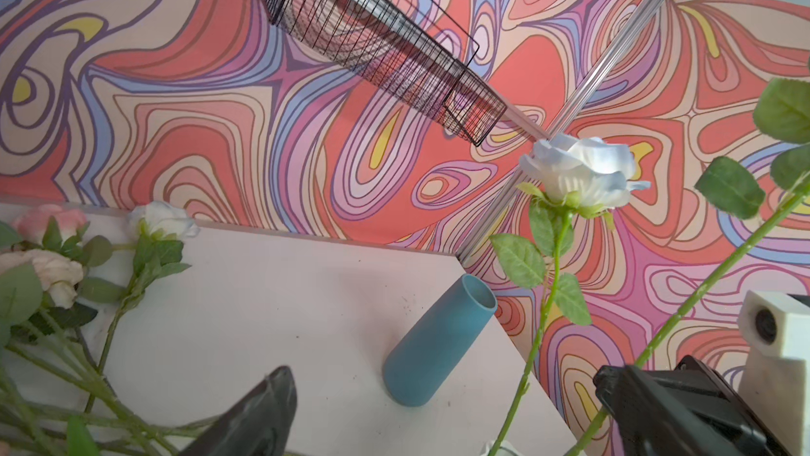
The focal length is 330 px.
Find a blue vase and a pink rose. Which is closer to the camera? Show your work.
Blue vase: pixel (427, 354), depth ≈ 50.3 cm
Pink rose: pixel (68, 221), depth ≈ 39.6 cm
Depths: 39.6 < 50.3
Closer to the camera: pink rose
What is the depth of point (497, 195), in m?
1.028
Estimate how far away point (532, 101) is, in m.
0.867
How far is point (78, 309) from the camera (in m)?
0.364
